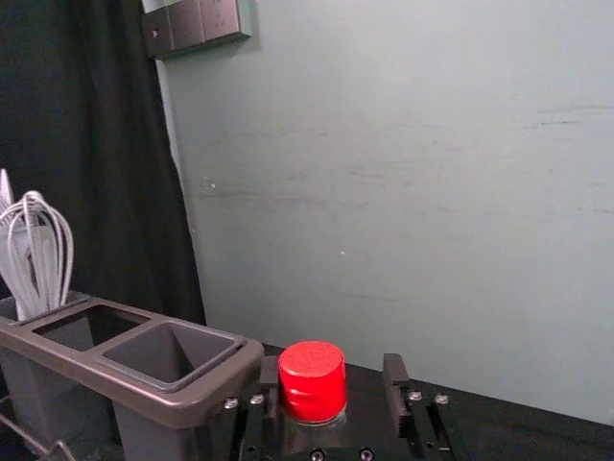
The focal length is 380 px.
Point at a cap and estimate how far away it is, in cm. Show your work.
Position in the image: (312, 381)
Edges: (280, 385), (345, 381)
Size in the image = √((345 − 280)² + (385 − 381)²) = 65 px
Physical size ≈ 2.9 cm
Distance from the camera = focal length × physical size ÷ size in the image = 380 × 2.9 ÷ 65 = 17.0 cm
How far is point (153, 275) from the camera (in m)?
0.942
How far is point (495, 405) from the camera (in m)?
0.360
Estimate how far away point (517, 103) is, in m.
0.561
